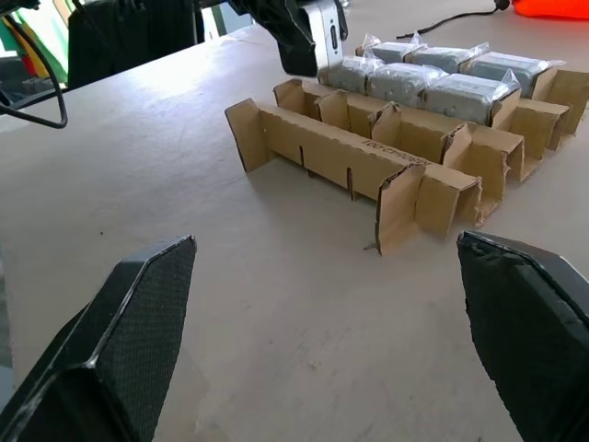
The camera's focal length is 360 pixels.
(1) Could you tell me how far apart the spot at pixel <438, 224> and the spot at pixel <536, 261> really are in centimetres? Return JSON.
Solution: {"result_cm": 11.9}
(2) Work out how far the spot at pixel <308, 133> is from the spot at pixel <440, 166>. Report lengths in centimetres. Return JSON.
Solution: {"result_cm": 8.8}
(3) how far is the spot at pixel <95, 218> from the spot at pixel <433, 427> in real life
Report lengths in centimetres. Return JSON.
Solution: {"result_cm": 25.0}
(4) So how much further back is the spot at pixel <308, 133> than the spot at pixel <440, 166>, then in centimetres? Return JSON.
Solution: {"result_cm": 5.2}
(5) What's the camera's distance to the spot at pixel <536, 261> in centimetres? Return JSON.
Solution: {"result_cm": 7.2}
